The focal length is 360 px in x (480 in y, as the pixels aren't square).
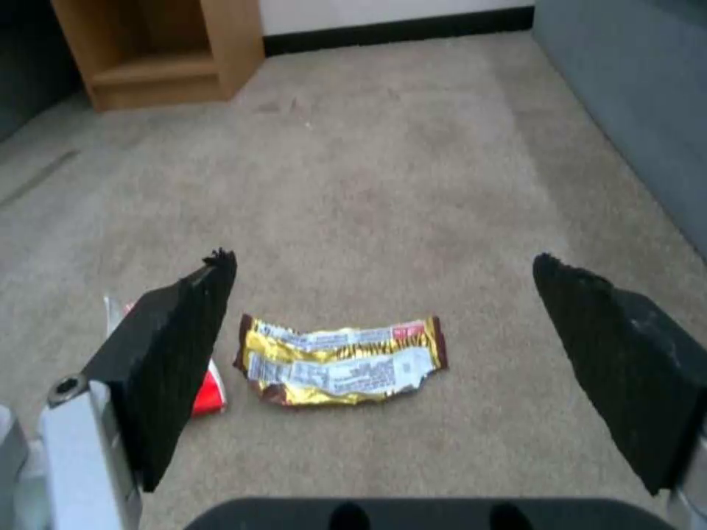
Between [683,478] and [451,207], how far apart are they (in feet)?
1.545

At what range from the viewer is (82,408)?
6.4 centimetres

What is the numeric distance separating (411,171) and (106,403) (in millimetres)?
578

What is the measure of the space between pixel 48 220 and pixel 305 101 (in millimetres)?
552

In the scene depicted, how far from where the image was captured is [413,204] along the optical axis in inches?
21.50

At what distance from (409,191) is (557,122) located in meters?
0.329

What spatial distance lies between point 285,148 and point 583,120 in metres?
0.566

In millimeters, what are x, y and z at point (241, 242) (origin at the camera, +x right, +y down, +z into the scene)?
(-165, -26, 529)

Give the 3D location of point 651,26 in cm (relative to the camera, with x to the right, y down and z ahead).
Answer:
(37.8, -23.0, 46.0)

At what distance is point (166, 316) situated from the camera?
0.082 meters

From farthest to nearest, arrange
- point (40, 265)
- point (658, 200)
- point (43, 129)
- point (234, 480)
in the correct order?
1. point (43, 129)
2. point (40, 265)
3. point (658, 200)
4. point (234, 480)

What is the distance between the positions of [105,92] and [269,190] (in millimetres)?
717

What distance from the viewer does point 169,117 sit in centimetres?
93.4

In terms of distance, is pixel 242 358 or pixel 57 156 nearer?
pixel 242 358

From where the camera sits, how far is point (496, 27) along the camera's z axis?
1100 millimetres

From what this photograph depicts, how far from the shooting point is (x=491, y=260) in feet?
1.470

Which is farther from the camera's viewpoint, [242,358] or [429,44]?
[429,44]

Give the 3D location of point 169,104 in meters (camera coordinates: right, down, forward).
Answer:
(-0.512, -0.337, 0.994)

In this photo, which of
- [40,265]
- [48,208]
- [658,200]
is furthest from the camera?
[48,208]

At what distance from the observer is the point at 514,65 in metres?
0.895

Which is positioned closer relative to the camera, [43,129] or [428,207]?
[428,207]

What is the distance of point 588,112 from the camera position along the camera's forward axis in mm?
676

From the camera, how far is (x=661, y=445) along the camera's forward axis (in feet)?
0.256
